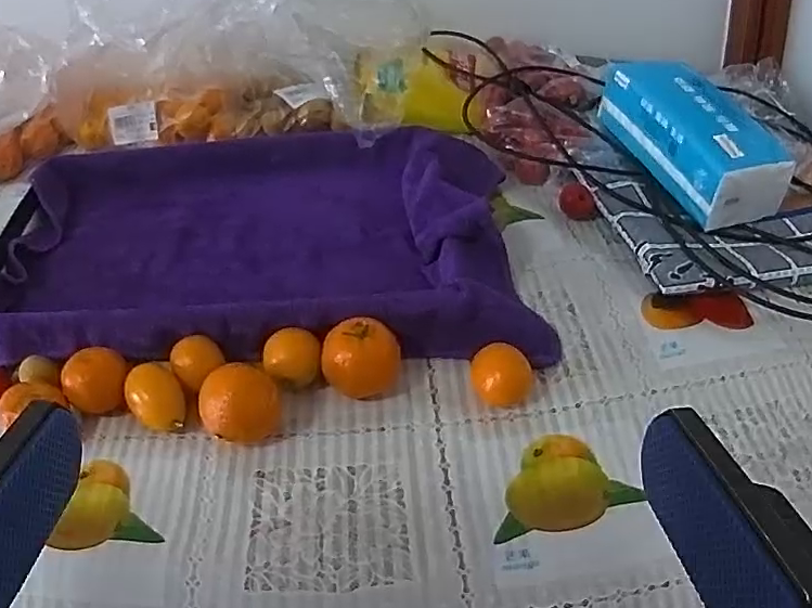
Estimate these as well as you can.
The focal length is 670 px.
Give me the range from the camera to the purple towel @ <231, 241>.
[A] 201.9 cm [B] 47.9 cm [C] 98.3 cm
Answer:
[B] 47.9 cm
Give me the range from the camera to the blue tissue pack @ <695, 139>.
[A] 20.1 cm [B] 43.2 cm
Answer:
[B] 43.2 cm
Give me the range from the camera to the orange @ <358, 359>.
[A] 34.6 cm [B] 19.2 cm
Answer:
[A] 34.6 cm
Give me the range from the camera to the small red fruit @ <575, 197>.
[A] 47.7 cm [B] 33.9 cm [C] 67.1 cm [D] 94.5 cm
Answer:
[A] 47.7 cm
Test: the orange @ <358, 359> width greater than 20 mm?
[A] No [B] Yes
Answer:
[B] Yes
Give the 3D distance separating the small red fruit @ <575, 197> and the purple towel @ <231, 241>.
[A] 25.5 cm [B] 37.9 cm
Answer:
[A] 25.5 cm
